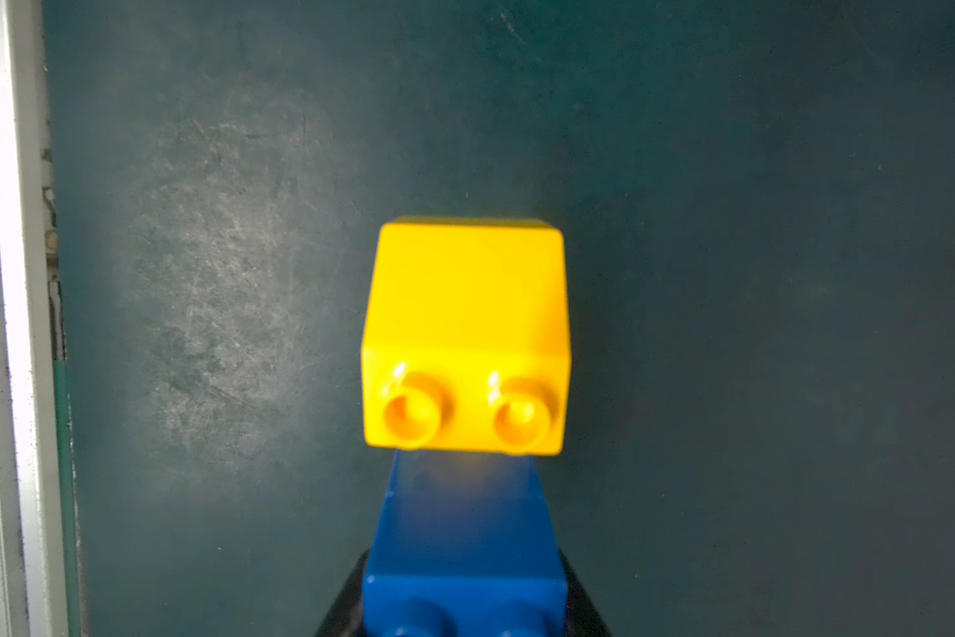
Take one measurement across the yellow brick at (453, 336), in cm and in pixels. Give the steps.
Actual size: about 3.8 cm
Opposite edges: (363, 334), (569, 340)
Apparent size = sqrt((569 - 363)^2 + (340 - 334)^2) = 206 px
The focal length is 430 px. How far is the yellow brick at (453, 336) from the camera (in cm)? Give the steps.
Depth = focal length * actual size / apparent size = 430 * 3.8 / 206 = 7.9 cm
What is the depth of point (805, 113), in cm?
20.0
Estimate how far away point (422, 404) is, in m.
0.078
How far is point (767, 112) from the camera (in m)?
0.198
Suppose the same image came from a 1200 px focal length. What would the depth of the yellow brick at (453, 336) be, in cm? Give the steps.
Depth = focal length * actual size / apparent size = 1200 * 3.8 / 206 = 22.1 cm
